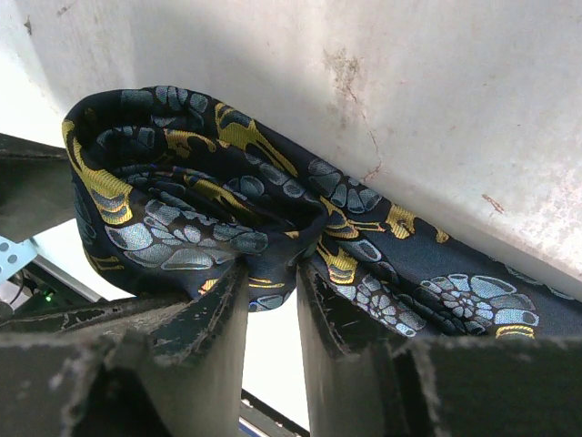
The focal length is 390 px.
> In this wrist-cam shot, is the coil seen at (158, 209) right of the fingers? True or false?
false
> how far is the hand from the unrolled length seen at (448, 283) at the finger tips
0.062 metres
